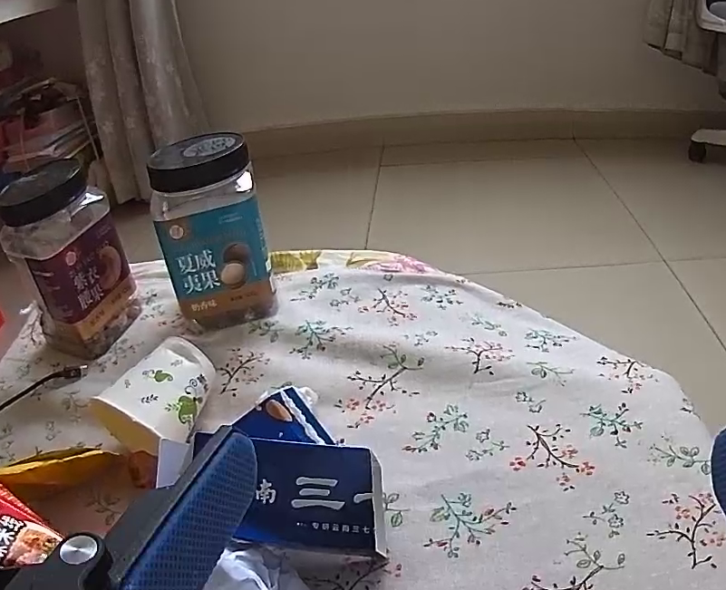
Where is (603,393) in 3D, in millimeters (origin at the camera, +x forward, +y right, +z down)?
(380, 174, 75)

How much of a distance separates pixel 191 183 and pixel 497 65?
52.57 inches

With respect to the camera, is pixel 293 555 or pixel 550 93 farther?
pixel 550 93

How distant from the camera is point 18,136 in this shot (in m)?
1.328

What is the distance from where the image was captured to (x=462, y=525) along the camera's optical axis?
0.315m

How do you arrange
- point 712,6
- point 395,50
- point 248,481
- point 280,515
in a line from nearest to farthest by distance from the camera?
point 248,481
point 280,515
point 712,6
point 395,50

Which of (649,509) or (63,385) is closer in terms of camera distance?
(649,509)

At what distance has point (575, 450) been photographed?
1.127 feet

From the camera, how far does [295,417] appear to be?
1.151ft

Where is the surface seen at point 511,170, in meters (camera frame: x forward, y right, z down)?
(1.443, 0.394, -0.336)

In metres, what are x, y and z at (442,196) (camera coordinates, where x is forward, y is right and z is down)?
(1.357, 0.194, -0.244)

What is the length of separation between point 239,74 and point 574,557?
1.603 meters

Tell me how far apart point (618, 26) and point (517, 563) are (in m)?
1.608

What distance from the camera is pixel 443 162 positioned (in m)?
1.529

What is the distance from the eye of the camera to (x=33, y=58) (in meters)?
1.400

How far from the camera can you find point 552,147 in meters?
1.551

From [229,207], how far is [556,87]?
1.389 metres

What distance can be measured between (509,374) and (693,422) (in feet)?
0.474

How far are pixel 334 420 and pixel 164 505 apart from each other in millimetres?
326

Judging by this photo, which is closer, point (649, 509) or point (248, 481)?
point (248, 481)

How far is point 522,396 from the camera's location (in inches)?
15.60

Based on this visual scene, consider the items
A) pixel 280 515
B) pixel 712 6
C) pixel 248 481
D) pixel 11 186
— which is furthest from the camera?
pixel 712 6

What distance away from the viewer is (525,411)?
0.383m
